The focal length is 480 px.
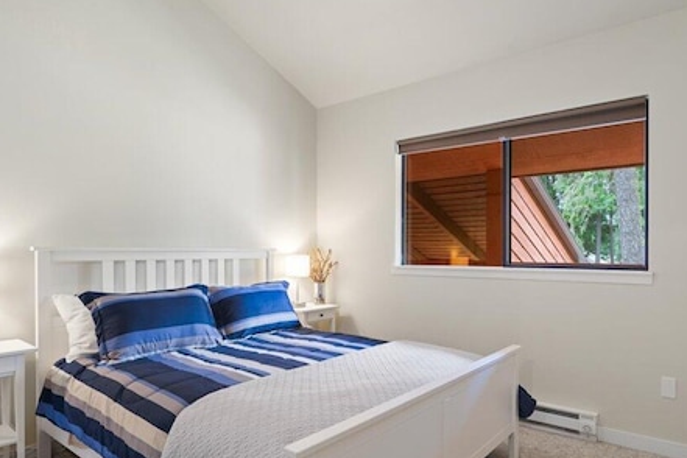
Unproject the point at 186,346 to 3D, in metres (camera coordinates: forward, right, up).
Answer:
(2.71, -0.86, -0.65)

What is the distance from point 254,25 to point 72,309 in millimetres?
2346

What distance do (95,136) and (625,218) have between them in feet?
10.7

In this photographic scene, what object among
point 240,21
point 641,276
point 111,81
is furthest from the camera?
point 240,21

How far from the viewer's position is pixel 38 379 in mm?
2673

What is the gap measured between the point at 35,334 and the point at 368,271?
89.5 inches

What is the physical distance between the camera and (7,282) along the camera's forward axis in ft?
9.03

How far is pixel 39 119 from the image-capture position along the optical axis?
2888mm

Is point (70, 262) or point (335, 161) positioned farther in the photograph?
point (335, 161)

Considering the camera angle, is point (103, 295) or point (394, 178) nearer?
point (103, 295)

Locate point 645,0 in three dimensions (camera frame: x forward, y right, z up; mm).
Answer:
(2562, 1648, 1239)

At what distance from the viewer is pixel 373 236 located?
397 cm

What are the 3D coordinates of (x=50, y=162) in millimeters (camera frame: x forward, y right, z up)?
(2924, -1655, 368)

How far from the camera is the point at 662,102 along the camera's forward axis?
2577mm

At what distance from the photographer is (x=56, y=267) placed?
115 inches

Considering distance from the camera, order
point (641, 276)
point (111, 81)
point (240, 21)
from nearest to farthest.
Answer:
1. point (641, 276)
2. point (111, 81)
3. point (240, 21)

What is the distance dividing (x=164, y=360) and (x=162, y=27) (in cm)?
227

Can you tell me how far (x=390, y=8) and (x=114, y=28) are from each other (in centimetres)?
174

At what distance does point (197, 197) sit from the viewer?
3.60 meters

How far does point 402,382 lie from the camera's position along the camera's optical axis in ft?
6.37

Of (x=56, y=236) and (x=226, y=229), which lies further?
(x=226, y=229)

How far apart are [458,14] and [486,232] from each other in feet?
4.86

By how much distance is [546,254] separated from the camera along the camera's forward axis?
10.3 feet
